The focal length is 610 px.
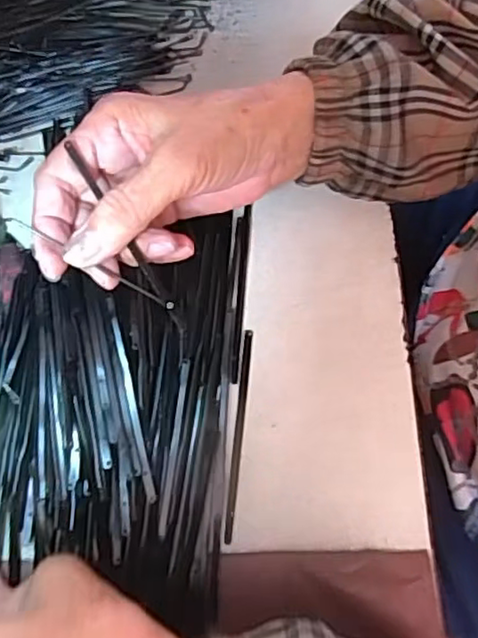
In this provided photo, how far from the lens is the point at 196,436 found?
1.050ft

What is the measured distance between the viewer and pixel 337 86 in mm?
279

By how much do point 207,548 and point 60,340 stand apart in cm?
12.2

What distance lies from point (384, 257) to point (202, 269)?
0.102 meters

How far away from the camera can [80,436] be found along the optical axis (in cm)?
30.7

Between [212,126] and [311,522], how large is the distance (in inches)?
7.70

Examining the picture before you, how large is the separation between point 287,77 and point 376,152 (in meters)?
0.059

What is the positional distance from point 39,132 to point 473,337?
28.6cm

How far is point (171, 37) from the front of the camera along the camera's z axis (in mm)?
355

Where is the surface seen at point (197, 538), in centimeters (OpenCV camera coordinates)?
(-2.0, 9.8, 31.7)

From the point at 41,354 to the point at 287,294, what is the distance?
131 millimetres

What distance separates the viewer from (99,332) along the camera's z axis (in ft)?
1.029

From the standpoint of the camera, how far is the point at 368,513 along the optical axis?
32.0 centimetres

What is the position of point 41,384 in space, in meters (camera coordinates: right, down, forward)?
(-0.097, 0.027, 0.313)

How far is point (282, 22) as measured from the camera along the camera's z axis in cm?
36.4

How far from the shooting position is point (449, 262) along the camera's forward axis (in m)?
0.408

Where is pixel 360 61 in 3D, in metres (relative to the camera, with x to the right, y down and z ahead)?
(0.060, -0.128, 0.277)

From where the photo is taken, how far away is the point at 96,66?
1.159ft
